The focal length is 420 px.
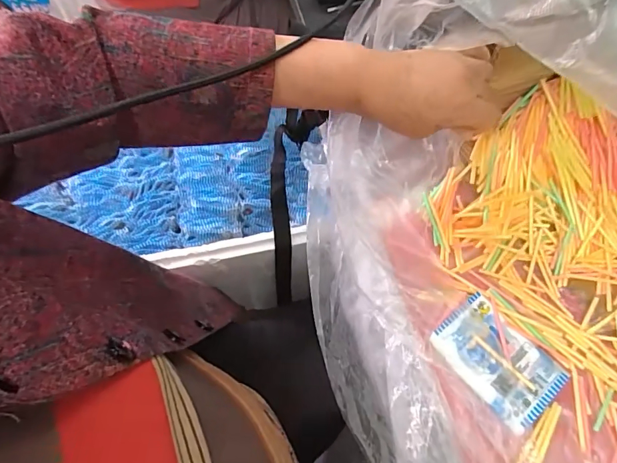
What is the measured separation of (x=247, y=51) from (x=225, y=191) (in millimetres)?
368

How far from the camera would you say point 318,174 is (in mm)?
440

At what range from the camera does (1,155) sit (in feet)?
0.790

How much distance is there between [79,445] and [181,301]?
22.1 centimetres

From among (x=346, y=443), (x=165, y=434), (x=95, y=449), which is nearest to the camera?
(x=95, y=449)

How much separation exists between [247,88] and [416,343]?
25.2 centimetres

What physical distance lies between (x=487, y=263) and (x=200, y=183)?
0.431 metres

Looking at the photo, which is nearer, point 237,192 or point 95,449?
point 95,449

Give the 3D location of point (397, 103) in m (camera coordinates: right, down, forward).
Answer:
(0.069, -0.100, 0.328)

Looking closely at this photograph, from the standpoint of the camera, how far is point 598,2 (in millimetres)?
185

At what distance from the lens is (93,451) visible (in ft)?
0.736

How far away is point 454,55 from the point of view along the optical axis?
346 millimetres

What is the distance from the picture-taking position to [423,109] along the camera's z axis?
1.088 ft

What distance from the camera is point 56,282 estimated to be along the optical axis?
0.277 metres

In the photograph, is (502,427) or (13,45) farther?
(502,427)

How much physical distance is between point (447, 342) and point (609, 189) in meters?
0.234

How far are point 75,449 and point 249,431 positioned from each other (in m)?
0.161

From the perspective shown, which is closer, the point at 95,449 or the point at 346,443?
the point at 95,449

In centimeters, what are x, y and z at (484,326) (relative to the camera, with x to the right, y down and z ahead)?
(16.2, 8.7, 38.7)

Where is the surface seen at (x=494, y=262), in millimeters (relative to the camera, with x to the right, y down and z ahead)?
(188, 31, 425)

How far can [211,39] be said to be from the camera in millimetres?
299

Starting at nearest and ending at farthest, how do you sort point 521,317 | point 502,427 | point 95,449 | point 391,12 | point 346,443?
point 95,449
point 391,12
point 502,427
point 521,317
point 346,443

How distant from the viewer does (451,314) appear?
1.258 ft
